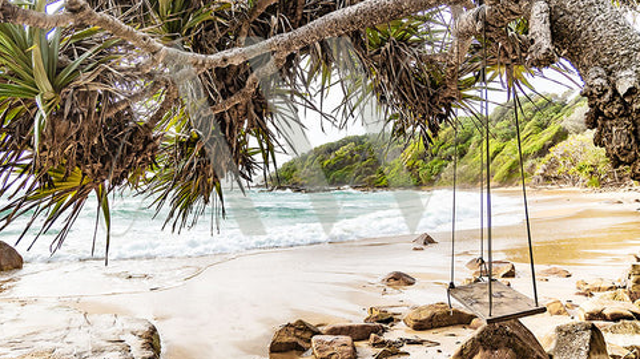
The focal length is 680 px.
Q1. Would the hanging aerial root at pixel (540, 37) go between two walls 0.06 m apart? (Y/N)
A1. N

Q2. which of the hanging aerial root at pixel (540, 37) and the thick tree branch at pixel (361, 15) does the camera see from farther away
A2. the thick tree branch

Q3. Give an estimate of the overall length of the hanging aerial root at pixel (540, 37). In metres, please.
A3. approx. 0.31 m

Q4. Quick question, how long is the swing rope at pixel (490, 192)? In metres, please.
A4. approx. 1.95 m

